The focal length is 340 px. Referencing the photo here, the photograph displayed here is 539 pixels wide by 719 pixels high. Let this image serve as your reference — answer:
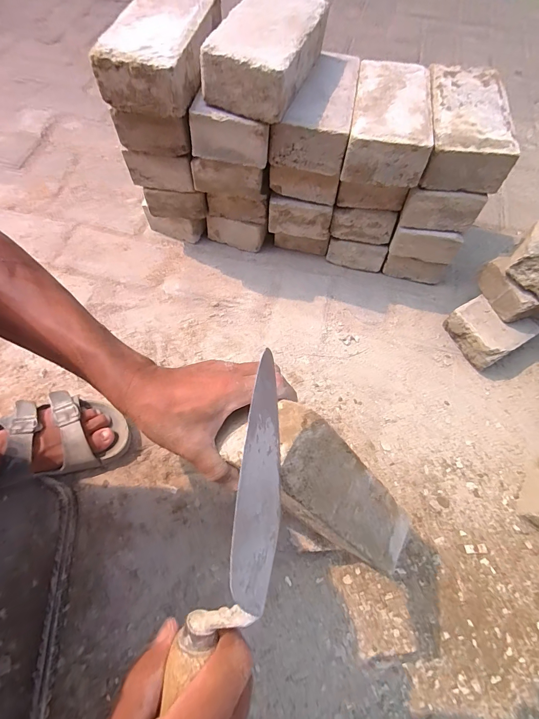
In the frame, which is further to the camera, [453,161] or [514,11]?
[514,11]

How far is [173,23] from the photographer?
0.426 m

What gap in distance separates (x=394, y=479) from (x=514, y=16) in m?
1.442

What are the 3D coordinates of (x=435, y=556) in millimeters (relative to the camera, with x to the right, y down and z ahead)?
(223, 265, 462)

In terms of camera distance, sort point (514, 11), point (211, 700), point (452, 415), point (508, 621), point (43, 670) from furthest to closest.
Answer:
point (514, 11) → point (452, 415) → point (508, 621) → point (43, 670) → point (211, 700)

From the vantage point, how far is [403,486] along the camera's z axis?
0.501m

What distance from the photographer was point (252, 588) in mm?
172

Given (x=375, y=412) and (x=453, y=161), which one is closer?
(x=453, y=161)

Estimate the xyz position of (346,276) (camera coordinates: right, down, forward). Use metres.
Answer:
(0.144, -0.157, 0.646)

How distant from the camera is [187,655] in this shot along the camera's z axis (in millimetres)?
187

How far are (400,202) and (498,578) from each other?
21.35 inches

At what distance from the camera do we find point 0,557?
0.443 metres

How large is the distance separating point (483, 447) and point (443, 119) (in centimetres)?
46.9

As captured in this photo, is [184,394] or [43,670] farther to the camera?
[43,670]

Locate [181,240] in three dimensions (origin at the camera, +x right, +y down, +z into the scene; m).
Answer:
(-0.173, -0.234, 0.675)

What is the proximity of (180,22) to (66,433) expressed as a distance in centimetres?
54.8

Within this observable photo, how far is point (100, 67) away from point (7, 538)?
598 millimetres

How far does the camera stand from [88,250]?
66.1cm

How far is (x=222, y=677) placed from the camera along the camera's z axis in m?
0.179

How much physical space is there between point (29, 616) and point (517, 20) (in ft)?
5.847

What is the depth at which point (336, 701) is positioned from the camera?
39.2 centimetres

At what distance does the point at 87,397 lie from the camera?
0.536 meters

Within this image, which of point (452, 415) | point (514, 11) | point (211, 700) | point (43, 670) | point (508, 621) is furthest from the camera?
point (514, 11)
